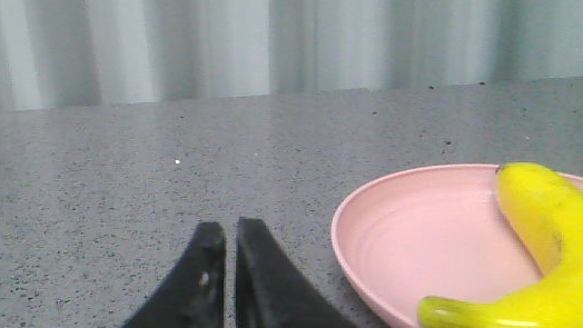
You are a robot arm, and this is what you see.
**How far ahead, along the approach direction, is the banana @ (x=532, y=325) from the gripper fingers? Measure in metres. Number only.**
0.083

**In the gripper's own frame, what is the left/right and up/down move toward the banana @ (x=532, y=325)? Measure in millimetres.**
125 right; 81 down

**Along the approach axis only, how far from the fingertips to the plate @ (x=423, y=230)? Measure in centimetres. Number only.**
22.2

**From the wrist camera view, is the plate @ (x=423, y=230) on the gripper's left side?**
No

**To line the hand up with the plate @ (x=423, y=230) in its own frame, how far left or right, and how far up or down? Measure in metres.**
0.134 right; 0.120 down

